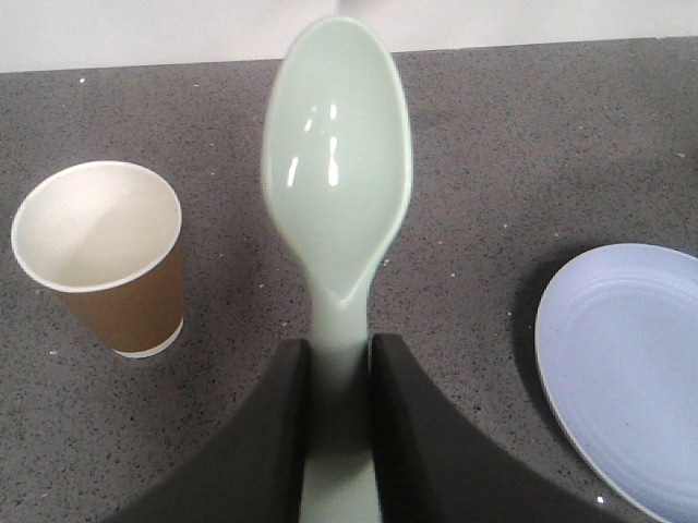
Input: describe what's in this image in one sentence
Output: A dark gripper holds a pale green spoon over a dark speckled surface, with a brown paper cup on the left and a pale lavender plate or shallow bowl on the right.
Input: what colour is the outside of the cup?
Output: brown
Input: From the cup at (104,256), how far is the point at (375,82)? In cm, please. A rough figure will do.
Output: 28 cm
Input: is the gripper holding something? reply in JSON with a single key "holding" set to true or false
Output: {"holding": true}
